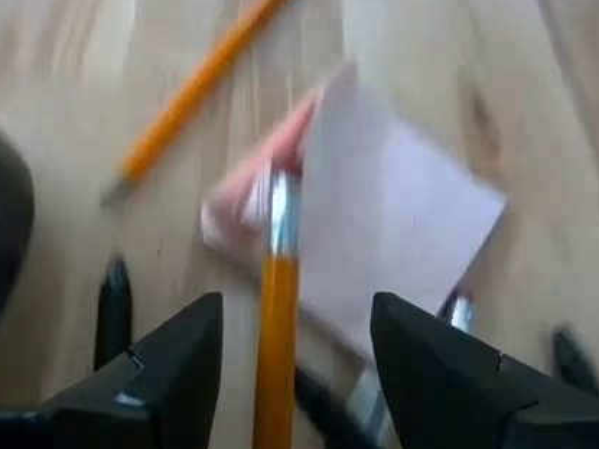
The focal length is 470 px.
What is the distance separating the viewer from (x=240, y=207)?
0.437 ft

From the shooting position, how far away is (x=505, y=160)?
181mm

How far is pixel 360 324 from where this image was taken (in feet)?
0.475

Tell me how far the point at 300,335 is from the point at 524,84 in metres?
0.140

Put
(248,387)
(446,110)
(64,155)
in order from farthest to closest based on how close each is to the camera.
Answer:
(446,110) > (64,155) > (248,387)

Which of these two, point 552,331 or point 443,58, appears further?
point 443,58

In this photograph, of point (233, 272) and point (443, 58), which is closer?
point (233, 272)

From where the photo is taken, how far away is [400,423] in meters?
0.091

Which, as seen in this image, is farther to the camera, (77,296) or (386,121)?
(386,121)

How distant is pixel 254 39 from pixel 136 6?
0.182 ft

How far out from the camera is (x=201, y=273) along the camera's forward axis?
5.98 inches

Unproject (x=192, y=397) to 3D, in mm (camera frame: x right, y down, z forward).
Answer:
(-18, 28, 75)

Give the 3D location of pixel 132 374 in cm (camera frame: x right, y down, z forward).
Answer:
(-2.4, 2.2, 6.5)

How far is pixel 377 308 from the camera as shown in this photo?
0.339ft

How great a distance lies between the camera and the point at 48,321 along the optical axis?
14.1cm

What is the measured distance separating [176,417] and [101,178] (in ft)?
0.396

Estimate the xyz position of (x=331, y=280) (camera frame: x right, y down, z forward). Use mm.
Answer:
(10, 18, 146)

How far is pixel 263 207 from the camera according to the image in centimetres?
13.1

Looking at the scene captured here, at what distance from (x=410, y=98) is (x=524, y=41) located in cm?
6.3

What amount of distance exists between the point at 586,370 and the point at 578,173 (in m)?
0.075

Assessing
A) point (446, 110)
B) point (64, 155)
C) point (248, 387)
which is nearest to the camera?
point (248, 387)

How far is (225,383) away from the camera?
0.138 m

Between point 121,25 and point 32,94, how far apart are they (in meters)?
0.049
